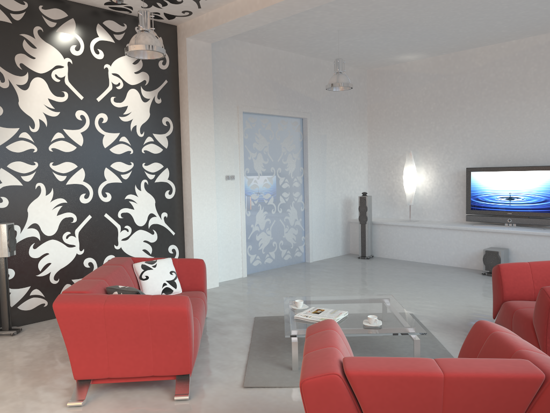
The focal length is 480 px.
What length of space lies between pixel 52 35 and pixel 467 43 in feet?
19.5

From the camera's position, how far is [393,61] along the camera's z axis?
337 inches

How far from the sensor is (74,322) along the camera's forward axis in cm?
326

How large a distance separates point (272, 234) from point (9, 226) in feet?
13.0

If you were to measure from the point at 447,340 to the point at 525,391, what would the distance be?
2.56 m

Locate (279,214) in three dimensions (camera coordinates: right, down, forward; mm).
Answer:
(75, 137, 7810)

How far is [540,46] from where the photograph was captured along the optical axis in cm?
706

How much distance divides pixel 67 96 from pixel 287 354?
3.67 metres

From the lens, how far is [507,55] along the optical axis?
24.3 feet

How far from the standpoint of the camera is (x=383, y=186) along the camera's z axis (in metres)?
9.14

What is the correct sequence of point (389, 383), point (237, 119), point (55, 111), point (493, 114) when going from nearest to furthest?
1. point (389, 383)
2. point (55, 111)
3. point (237, 119)
4. point (493, 114)

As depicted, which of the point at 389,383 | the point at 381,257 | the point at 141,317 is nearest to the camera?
the point at 389,383

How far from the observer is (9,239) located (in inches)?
184

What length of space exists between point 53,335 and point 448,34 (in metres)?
6.43

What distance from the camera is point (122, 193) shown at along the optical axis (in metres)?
5.78

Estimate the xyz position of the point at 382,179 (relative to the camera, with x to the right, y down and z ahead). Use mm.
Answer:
(2058, -521, 9148)

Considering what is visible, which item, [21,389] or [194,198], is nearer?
[21,389]

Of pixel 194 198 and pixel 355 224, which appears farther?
pixel 355 224

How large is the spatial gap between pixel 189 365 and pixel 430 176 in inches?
248

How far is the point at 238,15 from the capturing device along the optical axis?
17.6ft

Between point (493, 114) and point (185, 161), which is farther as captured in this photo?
point (493, 114)

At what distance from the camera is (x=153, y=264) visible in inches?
184

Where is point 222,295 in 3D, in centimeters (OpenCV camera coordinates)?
(-67, 114, 612)
